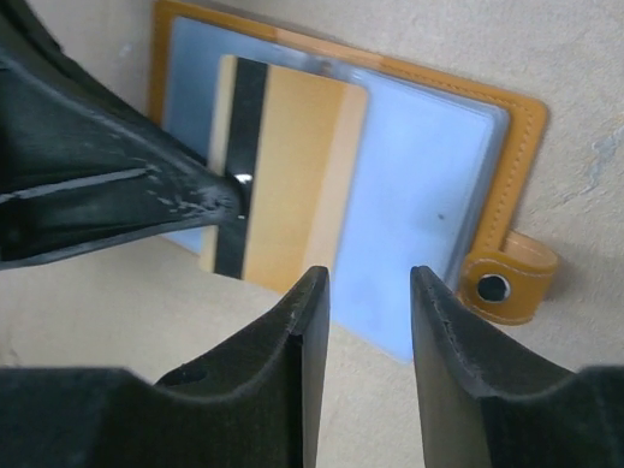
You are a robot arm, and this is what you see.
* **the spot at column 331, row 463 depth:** 23.6cm.
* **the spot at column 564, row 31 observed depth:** 14.3cm.
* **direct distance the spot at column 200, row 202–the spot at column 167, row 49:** 7.7cm.
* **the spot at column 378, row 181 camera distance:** 17.2cm.
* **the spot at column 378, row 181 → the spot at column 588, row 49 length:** 7.5cm.
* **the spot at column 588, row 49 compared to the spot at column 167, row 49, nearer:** The spot at column 588, row 49.
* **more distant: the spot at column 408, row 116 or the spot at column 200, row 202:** The spot at column 200, row 202.
